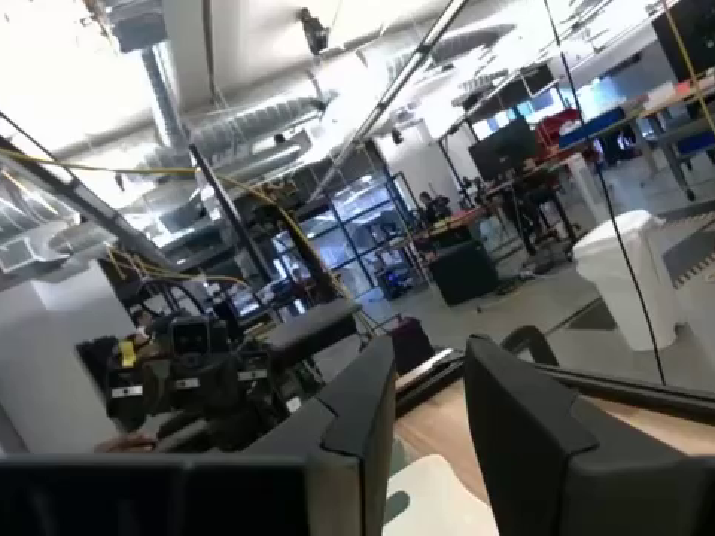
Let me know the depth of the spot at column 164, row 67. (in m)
It's 3.39 m away.
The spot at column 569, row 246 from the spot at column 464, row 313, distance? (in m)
That's roughly 1.22 m.
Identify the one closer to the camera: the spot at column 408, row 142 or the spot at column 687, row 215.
The spot at column 687, row 215 is closer to the camera.
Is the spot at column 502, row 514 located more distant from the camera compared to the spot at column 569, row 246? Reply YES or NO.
NO
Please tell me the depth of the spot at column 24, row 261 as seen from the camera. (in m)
4.34 m or so.
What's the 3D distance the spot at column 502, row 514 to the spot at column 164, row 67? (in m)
Best guess: 3.84 m.
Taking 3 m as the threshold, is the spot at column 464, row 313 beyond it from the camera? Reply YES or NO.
YES
